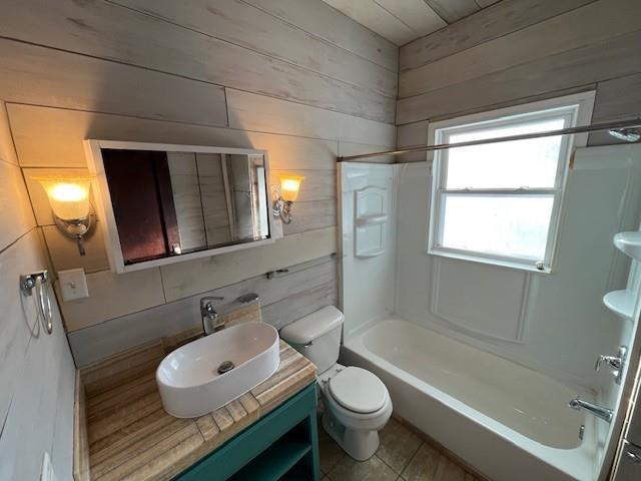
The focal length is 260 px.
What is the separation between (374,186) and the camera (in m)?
2.05

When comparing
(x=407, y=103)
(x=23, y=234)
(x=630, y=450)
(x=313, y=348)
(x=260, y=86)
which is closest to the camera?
(x=23, y=234)

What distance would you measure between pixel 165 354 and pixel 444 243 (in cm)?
205

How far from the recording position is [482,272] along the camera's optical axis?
1.95m

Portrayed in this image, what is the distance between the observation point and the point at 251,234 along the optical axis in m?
1.37

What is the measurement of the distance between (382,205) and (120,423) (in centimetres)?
195

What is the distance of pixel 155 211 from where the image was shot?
3.53ft

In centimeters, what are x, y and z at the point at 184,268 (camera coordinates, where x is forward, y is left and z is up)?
(122, 63, -13)

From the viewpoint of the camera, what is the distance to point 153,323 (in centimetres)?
117

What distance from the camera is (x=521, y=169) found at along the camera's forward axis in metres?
1.78

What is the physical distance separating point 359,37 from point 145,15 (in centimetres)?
130

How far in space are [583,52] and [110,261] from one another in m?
2.48

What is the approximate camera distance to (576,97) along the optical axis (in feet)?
4.78

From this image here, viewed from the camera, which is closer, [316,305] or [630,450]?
[630,450]

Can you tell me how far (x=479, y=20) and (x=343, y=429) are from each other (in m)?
2.73

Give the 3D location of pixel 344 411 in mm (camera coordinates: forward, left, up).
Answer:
(1458, -130, -940)

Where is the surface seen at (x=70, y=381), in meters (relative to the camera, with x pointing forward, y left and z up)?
(0.91, 0.86, -0.49)

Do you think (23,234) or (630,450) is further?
(630,450)

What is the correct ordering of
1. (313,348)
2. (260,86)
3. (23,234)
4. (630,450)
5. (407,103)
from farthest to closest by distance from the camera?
(407,103)
(313,348)
(260,86)
(630,450)
(23,234)

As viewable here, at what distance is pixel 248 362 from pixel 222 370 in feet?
0.70

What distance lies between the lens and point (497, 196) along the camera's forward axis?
6.21 ft

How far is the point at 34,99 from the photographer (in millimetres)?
857

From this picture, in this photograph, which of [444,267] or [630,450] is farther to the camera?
[444,267]
